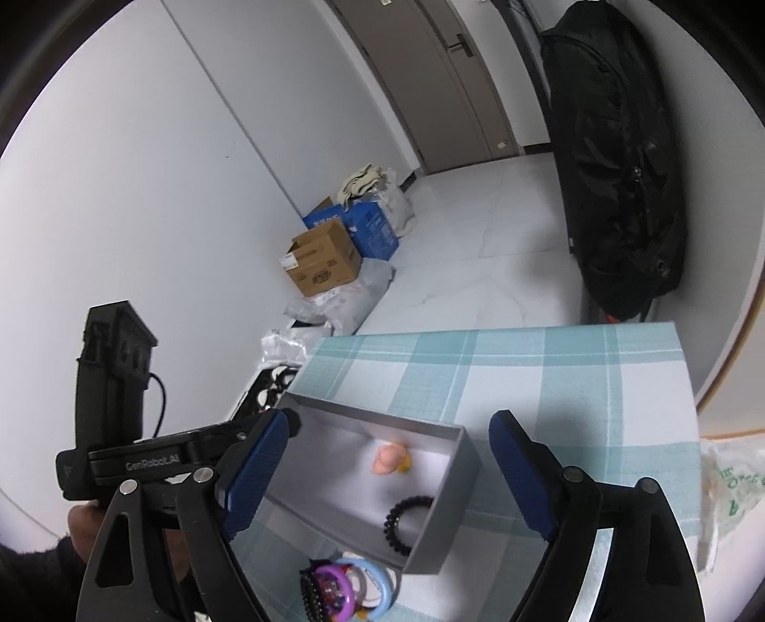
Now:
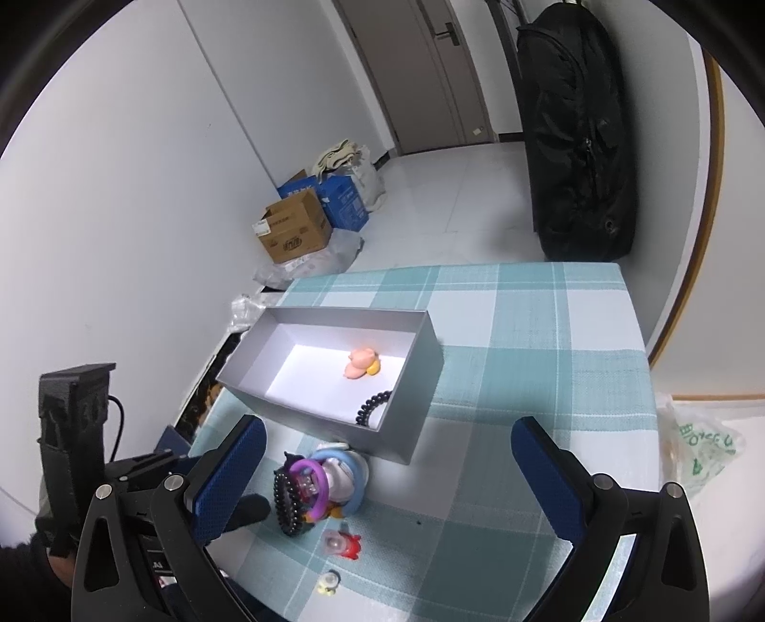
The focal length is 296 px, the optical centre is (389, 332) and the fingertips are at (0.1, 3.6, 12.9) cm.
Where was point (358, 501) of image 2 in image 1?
[384, 607]
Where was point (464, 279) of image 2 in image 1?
[506, 350]
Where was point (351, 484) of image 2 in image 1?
[378, 592]
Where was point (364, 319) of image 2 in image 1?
[394, 422]
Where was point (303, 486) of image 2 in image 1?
[328, 591]
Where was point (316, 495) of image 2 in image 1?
[342, 598]
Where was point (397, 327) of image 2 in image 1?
[431, 433]
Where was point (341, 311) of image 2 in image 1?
[369, 412]
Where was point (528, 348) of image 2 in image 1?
[576, 445]
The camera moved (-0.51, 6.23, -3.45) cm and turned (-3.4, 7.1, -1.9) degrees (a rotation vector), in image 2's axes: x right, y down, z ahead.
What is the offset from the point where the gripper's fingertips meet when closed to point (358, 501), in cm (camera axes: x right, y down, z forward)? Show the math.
Same point in image 1: (384, 607)
Lens distortion: too large to triangulate
Estimated depth ≈ 17.6 cm
Right of the camera ≈ -2.1 cm
Down from the camera ≈ 11.4 cm
From the fingertips = (right, down, depth) − fingertips = (-2.1, 11.4, 17.6) − (0.1, 3.6, 12.9) = (-2.2, 7.8, 4.7) cm
Would the fingertips close on that exact spot? no
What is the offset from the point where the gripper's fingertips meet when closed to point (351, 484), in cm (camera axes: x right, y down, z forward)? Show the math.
Same point in image 1: (378, 592)
Lens distortion: too large to triangulate
Estimated depth ≈ 18.8 cm
Right of the camera ≈ -2.7 cm
Down from the camera ≈ 10.8 cm
From the fingertips = (right, down, depth) − fingertips = (-2.7, 10.8, 18.8) − (0.1, 3.6, 12.9) = (-2.8, 7.2, 5.9) cm
Would the fingertips close on that exact spot? no
